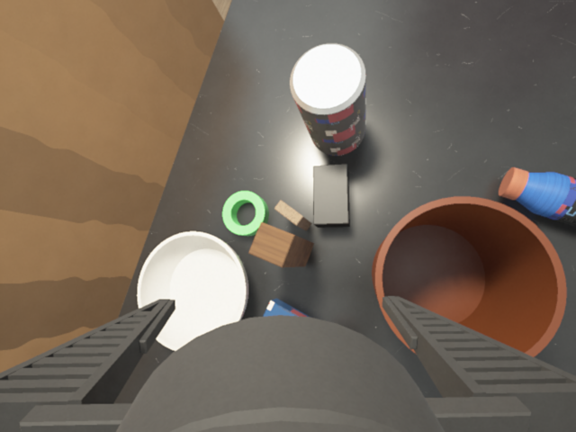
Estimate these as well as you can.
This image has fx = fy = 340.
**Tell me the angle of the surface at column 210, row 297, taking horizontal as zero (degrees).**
0

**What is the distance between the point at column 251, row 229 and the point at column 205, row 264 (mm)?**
74

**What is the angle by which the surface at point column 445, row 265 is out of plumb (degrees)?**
90

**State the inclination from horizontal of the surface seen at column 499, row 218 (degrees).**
90

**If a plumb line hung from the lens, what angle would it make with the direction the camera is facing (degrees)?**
15

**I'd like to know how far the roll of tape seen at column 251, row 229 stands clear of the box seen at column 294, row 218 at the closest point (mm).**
23

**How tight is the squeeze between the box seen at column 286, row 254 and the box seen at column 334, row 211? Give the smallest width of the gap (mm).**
18

